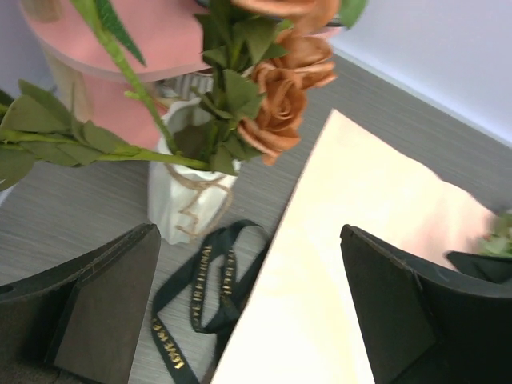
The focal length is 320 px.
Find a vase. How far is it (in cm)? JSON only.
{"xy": [189, 199], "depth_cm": 26.3}
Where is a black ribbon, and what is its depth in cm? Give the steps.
Pixel: (218, 244)
Opposite edges: (167, 280), (240, 314)
Span in the image = √((240 - 167)² + (314 - 280)²) = 81 px
Actual span ≈ 10.7 cm
Distance = focal length · actual span / span in the image = 320 · 10.7 / 81 = 42.3 cm
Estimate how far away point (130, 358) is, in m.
0.11
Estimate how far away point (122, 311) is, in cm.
10.7
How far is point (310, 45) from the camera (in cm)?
17.4
